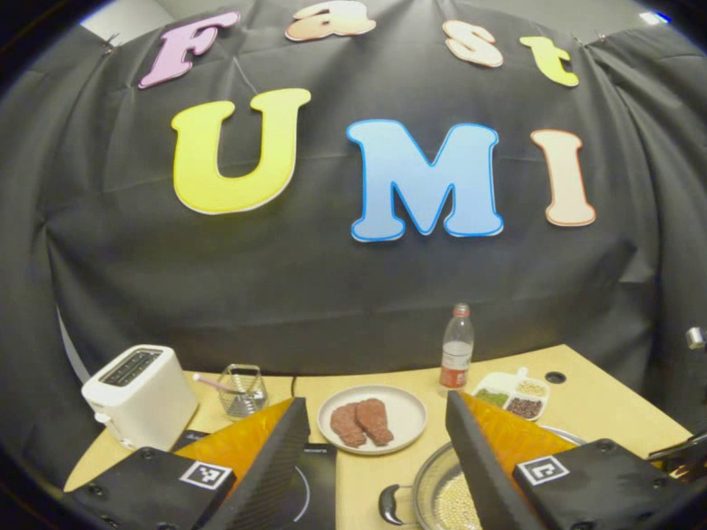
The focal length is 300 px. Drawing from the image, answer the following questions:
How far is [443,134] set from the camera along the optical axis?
24.40 inches

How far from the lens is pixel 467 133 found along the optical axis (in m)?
0.62

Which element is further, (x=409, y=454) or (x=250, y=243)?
(x=250, y=243)

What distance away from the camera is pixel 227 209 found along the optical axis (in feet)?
1.93

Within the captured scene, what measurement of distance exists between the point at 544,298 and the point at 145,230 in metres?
1.03

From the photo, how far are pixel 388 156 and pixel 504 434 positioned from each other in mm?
639

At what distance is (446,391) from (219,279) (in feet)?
1.91

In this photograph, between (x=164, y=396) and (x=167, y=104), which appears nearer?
(x=164, y=396)

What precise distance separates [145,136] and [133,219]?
0.25 m

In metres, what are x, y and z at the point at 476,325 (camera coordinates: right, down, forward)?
(0.306, 0.171, 0.666)

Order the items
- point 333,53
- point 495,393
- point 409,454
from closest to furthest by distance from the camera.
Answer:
point 409,454, point 495,393, point 333,53

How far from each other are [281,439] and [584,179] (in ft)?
3.16

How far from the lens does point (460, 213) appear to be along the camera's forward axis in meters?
0.65

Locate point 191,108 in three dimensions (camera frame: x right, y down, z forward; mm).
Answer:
(-419, -456, 555)

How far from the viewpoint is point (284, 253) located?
0.63 metres

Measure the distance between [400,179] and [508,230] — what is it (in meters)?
0.30

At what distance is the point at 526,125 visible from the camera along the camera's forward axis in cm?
61.9

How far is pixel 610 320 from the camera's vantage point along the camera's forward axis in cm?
64.5

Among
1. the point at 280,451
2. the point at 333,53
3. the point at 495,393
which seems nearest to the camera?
the point at 280,451

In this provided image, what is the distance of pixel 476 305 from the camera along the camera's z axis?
662 mm

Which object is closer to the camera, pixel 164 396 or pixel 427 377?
pixel 164 396

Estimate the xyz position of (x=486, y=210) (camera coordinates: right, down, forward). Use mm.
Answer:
(321, -155, 644)

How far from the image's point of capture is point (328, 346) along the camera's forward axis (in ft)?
2.23
